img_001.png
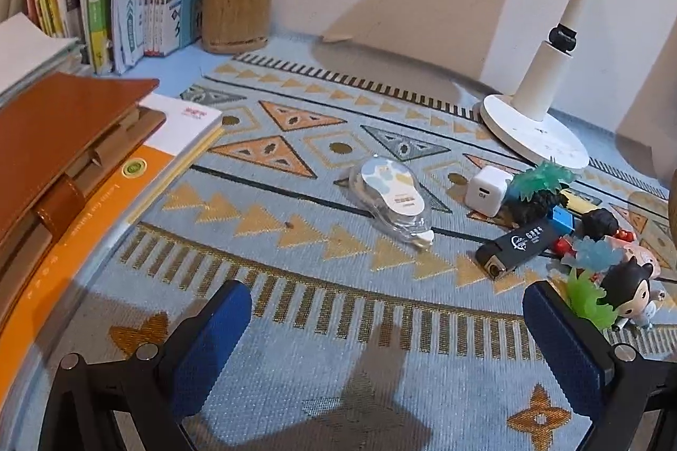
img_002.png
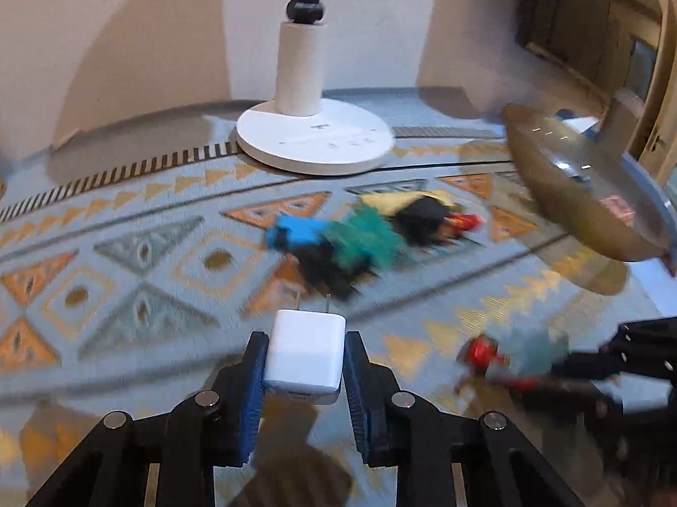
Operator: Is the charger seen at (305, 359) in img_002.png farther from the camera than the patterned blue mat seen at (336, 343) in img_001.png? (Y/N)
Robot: N
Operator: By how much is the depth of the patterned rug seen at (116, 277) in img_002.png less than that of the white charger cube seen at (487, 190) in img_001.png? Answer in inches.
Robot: 2.2 inches
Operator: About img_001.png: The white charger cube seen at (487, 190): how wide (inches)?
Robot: 1.1 inches
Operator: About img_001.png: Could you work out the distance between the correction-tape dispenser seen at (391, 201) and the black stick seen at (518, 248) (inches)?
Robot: 3.7 inches
